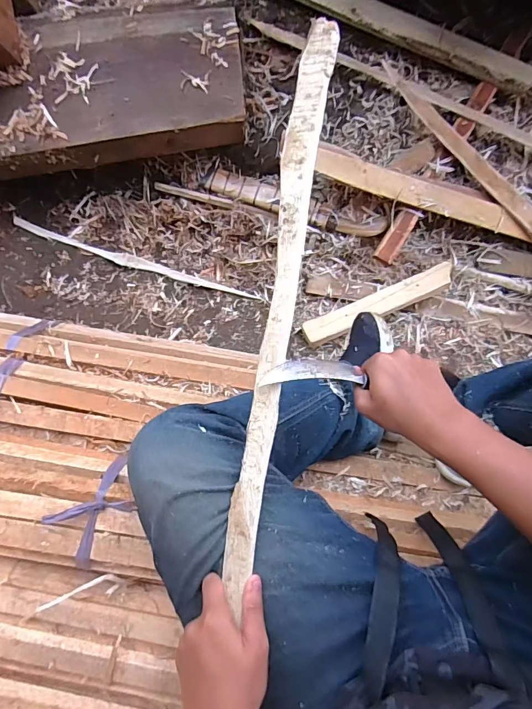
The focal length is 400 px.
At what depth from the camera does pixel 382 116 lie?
0.969 metres

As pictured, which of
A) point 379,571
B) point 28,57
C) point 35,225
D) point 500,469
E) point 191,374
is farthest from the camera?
point 35,225

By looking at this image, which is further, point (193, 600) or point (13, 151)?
point (13, 151)

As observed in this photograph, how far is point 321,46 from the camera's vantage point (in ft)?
1.513

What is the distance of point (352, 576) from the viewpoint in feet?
1.307

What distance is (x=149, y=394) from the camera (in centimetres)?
68.1

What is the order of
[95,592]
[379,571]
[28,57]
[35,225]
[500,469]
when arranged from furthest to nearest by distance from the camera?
[35,225] → [28,57] → [95,592] → [379,571] → [500,469]

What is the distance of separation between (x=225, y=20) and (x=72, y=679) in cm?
121.2

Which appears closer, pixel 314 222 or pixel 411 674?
pixel 411 674

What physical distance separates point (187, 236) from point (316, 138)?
665 mm

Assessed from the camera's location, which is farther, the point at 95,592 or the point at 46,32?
the point at 46,32

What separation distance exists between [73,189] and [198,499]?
1010 millimetres

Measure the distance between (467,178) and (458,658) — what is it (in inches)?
37.84

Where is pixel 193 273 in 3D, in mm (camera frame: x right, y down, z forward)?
(-187, -210, 1043)

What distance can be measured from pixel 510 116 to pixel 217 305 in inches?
33.41

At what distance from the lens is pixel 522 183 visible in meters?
0.967

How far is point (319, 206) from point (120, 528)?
2.628 feet

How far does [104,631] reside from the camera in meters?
0.537

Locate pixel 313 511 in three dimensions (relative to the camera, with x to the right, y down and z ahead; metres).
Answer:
(0.052, 0.171, 0.439)

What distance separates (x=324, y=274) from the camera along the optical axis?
1.011 meters

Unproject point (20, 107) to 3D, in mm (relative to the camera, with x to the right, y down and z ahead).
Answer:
(-533, -535, 871)

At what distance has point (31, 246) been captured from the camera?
3.343 feet

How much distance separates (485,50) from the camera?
35.74 inches
